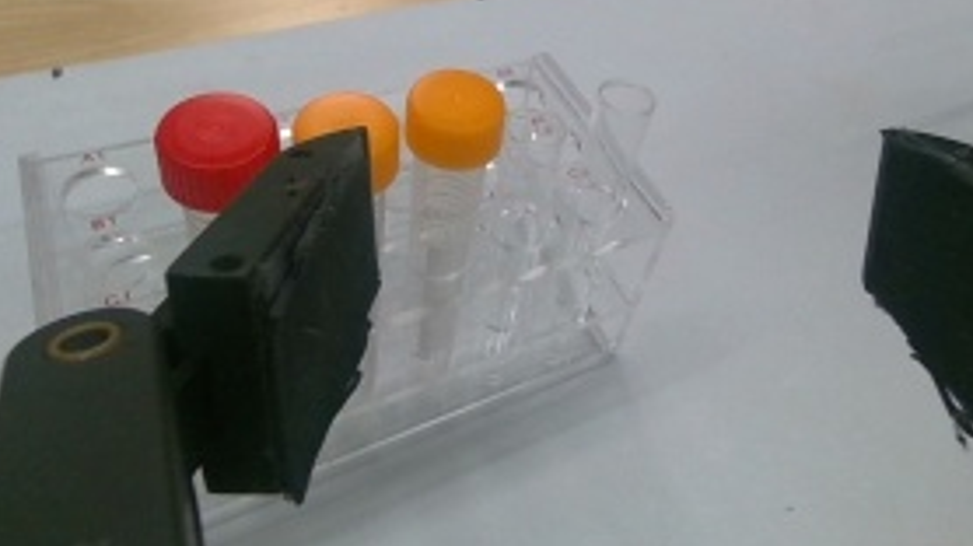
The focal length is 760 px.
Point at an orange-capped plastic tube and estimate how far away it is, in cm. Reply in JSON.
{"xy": [456, 103], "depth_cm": 15.8}
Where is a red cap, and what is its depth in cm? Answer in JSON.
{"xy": [218, 127], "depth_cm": 13.5}
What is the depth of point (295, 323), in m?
0.072
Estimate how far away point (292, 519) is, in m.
0.210
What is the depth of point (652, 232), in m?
0.213
